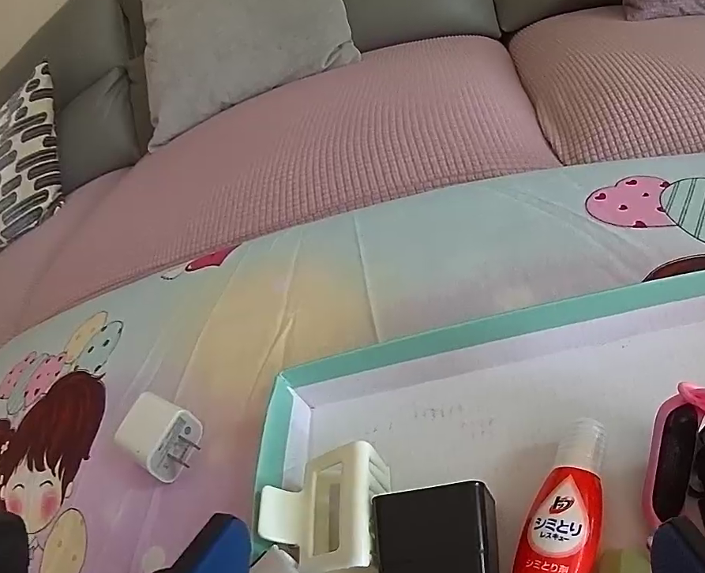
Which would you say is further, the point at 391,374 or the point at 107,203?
the point at 107,203

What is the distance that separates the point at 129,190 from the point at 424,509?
28.96 inches

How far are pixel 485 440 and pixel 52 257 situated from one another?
0.850 m

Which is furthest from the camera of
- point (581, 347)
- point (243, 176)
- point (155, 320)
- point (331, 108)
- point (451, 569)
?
point (331, 108)

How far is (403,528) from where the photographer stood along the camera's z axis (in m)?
0.151

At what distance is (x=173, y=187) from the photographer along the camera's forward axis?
621 mm

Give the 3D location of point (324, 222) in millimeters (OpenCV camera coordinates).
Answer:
(-23, -50, 382)

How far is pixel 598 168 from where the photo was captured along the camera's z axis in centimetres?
30.7

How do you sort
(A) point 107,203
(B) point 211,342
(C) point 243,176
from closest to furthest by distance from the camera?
(B) point 211,342
(C) point 243,176
(A) point 107,203

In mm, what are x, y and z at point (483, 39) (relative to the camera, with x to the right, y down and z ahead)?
(203, -441, 753)

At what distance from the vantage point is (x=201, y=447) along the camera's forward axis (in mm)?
261

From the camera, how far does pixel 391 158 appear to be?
0.441 m

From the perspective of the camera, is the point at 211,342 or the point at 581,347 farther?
the point at 211,342

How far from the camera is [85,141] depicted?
3.323ft

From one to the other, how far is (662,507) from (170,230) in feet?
1.733

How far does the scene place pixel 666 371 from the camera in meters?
0.176

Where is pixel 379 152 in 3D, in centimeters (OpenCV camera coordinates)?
(2.2, -12.9, 45.6)

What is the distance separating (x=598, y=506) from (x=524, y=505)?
0.033m

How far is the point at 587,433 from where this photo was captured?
15.8cm

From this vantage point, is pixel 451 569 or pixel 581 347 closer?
pixel 451 569

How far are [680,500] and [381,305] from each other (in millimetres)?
189

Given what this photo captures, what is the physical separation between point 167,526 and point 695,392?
26.1 centimetres

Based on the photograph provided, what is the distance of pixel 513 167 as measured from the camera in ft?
1.291
